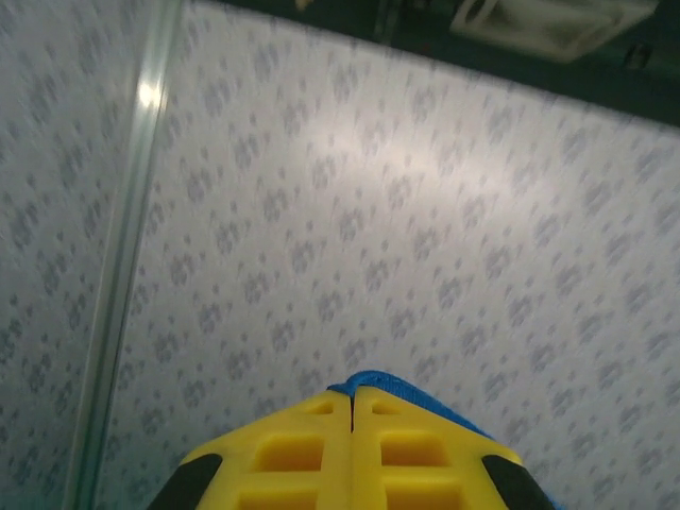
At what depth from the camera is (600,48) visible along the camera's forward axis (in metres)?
2.080

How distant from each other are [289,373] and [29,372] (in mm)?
336

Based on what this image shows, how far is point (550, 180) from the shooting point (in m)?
0.617

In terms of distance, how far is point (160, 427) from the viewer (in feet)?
2.198

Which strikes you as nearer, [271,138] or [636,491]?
[271,138]

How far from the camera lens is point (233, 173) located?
23.97 inches

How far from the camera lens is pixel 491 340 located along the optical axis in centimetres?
65.3

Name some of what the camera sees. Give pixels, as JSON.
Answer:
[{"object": "blue hem", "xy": [409, 392]}]

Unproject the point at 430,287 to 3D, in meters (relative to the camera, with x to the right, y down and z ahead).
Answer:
(0.131, 0.049, 0.639)

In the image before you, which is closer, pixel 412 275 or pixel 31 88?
pixel 31 88

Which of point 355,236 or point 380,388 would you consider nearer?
point 380,388

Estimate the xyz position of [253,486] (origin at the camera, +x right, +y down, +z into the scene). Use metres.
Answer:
(-0.013, 0.033, 0.058)

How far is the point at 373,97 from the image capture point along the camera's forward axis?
1.953 ft

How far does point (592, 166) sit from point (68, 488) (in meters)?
0.943

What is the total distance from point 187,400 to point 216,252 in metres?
0.246

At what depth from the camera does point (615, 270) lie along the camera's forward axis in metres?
0.638

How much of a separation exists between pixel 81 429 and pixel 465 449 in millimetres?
745

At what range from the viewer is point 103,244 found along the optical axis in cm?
57.6
